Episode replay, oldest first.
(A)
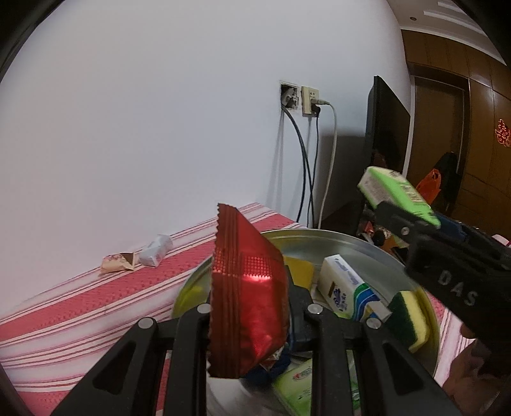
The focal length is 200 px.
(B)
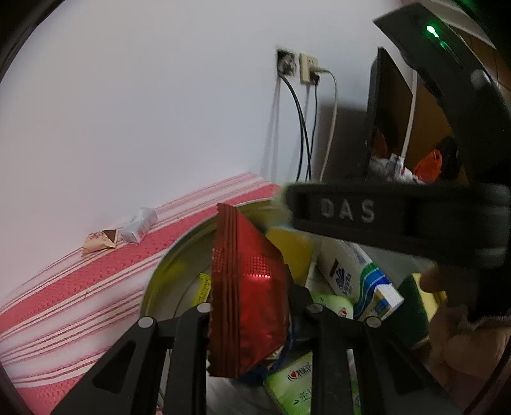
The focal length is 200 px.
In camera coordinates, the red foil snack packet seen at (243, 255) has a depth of 2.9 in.
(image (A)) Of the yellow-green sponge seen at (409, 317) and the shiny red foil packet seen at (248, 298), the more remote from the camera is the yellow-green sponge.
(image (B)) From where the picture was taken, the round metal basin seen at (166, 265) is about 5.9 in away.
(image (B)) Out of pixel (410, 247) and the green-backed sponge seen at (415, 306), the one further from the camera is the green-backed sponge seen at (415, 306).
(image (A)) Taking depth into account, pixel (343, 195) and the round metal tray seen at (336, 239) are 27.4 in apart.
